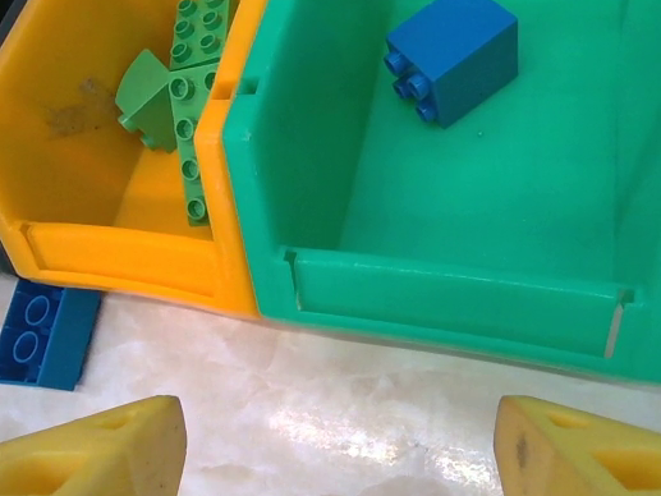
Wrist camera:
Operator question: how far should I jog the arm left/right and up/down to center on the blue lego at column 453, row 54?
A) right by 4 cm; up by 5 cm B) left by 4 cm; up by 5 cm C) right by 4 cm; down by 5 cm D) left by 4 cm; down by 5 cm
A

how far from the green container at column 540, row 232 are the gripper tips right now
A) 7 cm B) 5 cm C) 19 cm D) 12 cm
D

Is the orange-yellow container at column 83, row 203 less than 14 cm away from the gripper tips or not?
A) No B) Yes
A

